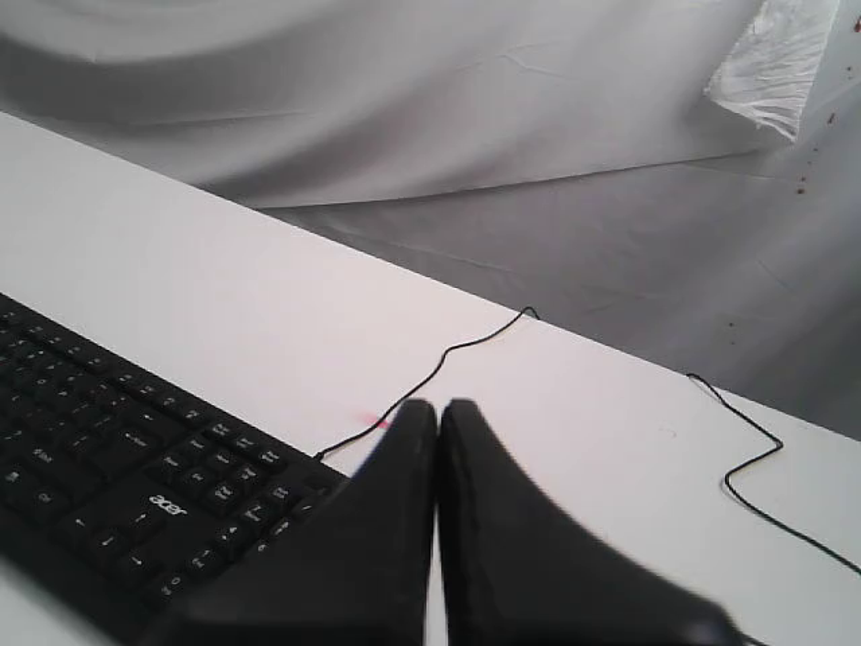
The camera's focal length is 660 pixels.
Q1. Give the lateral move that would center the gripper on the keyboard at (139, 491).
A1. 15.3 cm to the left

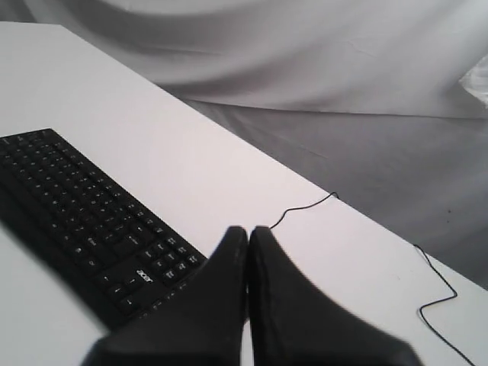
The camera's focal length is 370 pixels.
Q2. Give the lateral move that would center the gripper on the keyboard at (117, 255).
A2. 14.3 cm to the left

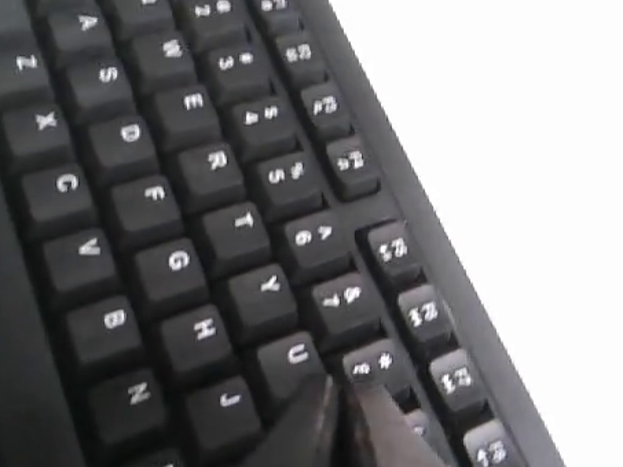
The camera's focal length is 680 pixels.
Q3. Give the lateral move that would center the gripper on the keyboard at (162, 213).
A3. 4.5 cm to the left

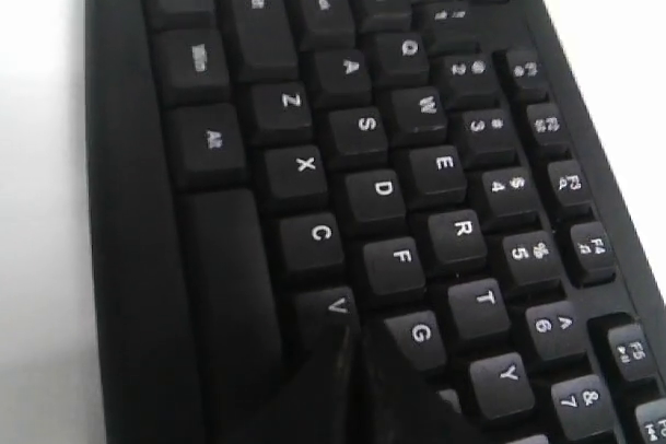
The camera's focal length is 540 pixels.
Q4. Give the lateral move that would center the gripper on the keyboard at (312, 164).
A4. 1.1 cm to the left

